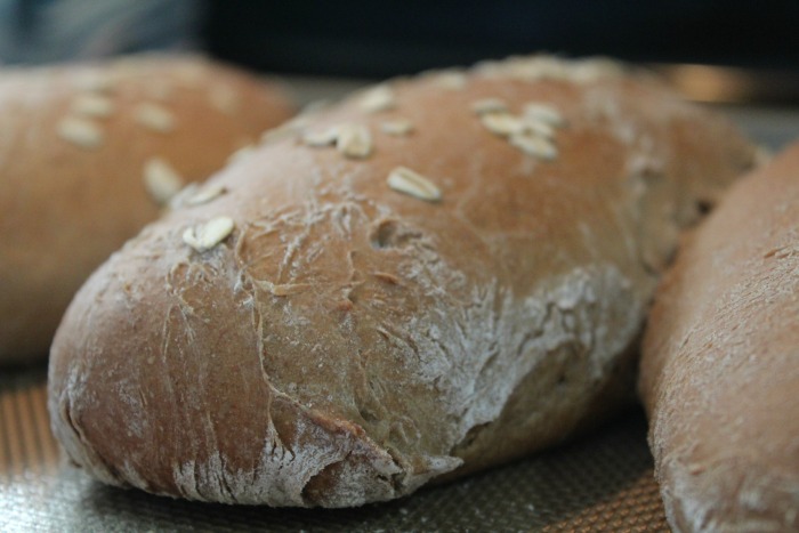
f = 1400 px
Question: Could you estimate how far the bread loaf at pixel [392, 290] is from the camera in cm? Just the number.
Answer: 31.2

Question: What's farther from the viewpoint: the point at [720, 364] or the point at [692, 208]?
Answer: point at [692, 208]

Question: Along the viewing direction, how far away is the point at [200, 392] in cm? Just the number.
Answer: 30.2

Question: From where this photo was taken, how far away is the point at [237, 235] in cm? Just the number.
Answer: 31.7

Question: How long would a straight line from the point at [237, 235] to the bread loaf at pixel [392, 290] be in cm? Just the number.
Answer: 3.7

